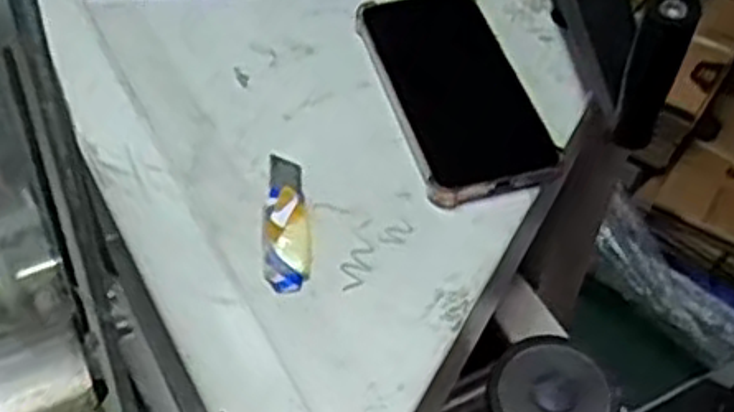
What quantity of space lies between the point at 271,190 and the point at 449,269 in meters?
0.109

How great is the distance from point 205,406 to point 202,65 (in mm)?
255

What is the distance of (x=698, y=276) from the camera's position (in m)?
1.385

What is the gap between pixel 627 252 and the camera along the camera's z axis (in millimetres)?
1443

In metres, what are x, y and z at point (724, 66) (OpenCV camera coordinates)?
(0.531, -0.207, 1.426)

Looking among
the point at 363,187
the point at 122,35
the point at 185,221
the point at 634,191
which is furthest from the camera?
the point at 634,191

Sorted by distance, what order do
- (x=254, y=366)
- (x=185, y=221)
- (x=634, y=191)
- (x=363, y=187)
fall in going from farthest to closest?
(x=634, y=191) > (x=363, y=187) > (x=185, y=221) > (x=254, y=366)

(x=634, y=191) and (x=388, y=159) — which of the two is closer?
(x=388, y=159)

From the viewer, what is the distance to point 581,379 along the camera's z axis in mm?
550

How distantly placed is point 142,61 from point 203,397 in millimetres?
246

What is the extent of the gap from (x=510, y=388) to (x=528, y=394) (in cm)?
1.1

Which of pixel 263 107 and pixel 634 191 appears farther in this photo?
pixel 634 191

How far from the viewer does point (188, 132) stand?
1.848 feet

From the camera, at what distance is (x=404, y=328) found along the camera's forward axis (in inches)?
19.26

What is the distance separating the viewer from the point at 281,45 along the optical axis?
624 mm

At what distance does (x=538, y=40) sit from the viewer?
632 millimetres

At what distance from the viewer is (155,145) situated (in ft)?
1.734

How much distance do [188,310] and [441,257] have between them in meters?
0.136

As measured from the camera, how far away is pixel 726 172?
1.368m

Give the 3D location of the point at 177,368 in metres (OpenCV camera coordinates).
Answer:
(-0.084, 0.072, 0.432)

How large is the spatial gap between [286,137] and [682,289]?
97.8 cm

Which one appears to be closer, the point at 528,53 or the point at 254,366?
the point at 254,366

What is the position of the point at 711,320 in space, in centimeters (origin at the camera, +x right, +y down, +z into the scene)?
(49.5, 16.4, 137.0)
